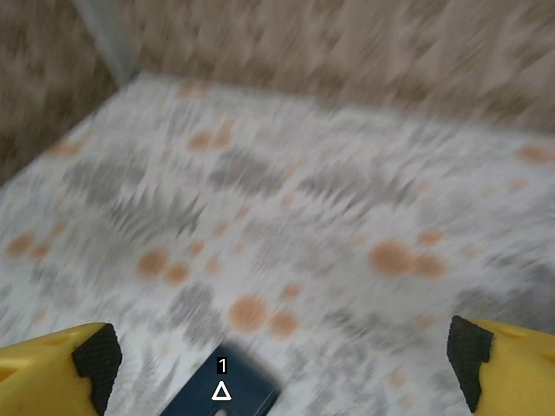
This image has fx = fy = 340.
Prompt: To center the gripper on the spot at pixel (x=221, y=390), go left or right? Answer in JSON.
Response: {"result": "left"}

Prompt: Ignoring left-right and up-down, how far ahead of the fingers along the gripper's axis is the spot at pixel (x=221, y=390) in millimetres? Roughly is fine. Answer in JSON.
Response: {"result_mm": 142}

